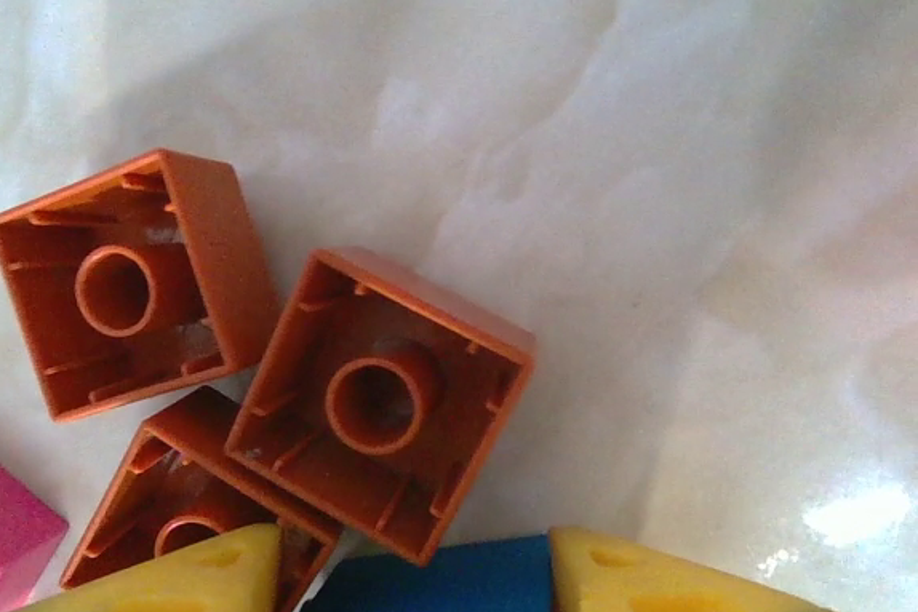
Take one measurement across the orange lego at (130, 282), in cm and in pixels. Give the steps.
Real span ≈ 3.6 cm
Endpoints: (20, 320), (258, 239)
Span in pixels = √((258 - 20)² + (320 - 239)²) = 251 px
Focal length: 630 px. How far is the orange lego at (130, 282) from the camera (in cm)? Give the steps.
Distance = focal length × real span / span in pixels = 630 × 3.6 / 251 = 9.0 cm
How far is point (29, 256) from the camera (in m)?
0.093
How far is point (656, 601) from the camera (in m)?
0.070
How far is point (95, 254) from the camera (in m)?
0.089
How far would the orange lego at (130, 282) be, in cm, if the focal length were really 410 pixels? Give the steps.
Distance = focal length × real span / span in pixels = 410 × 3.6 / 251 = 5.9 cm
